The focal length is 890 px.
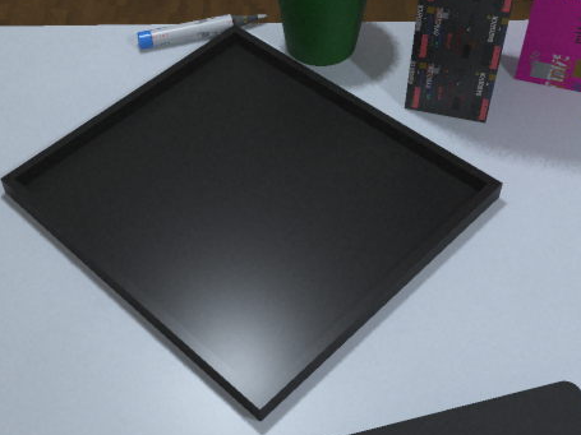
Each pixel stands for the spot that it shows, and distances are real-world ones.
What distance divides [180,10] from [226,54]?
1084 mm

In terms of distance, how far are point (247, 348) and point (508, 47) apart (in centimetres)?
38.5

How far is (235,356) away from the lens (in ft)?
1.970

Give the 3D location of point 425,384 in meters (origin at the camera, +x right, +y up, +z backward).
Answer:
(0.087, -0.108, -0.592)

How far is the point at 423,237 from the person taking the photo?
26.22 inches

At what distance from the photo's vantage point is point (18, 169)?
2.269ft

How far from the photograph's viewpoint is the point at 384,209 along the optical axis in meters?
0.683

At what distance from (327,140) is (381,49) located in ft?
0.424

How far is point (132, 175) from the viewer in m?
0.705

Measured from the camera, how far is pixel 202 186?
2.289 ft

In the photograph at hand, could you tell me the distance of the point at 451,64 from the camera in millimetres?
710

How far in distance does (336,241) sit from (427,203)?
7.9cm

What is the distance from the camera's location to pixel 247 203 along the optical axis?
68.7 cm

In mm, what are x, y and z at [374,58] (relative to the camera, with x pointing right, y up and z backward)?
(75, 142, -800)

